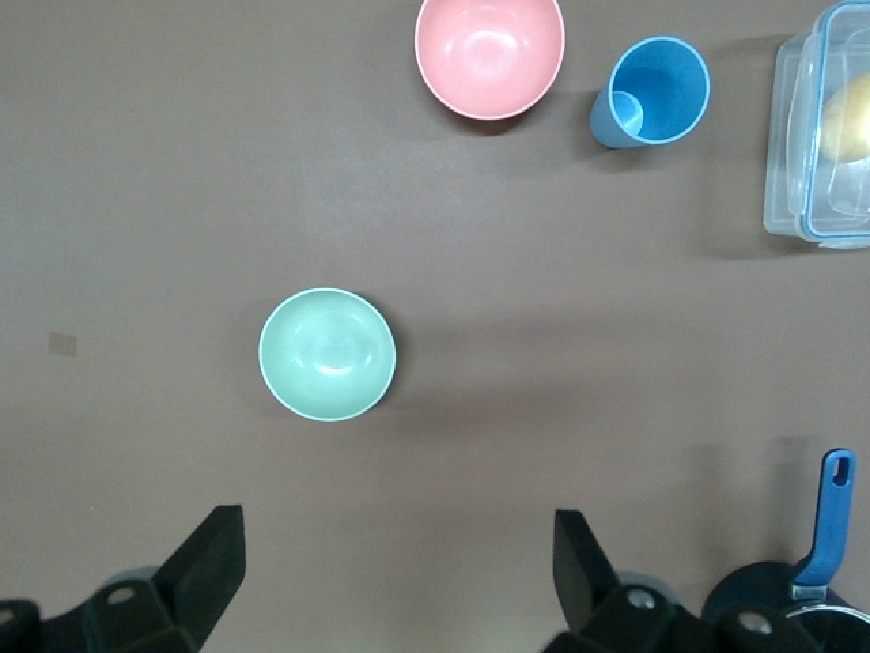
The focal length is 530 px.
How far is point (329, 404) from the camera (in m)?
0.55
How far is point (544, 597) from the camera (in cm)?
62.3
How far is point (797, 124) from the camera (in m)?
0.49
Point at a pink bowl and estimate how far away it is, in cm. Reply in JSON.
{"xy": [491, 55], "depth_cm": 51.0}
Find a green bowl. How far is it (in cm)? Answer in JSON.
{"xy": [328, 346], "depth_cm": 56.7}
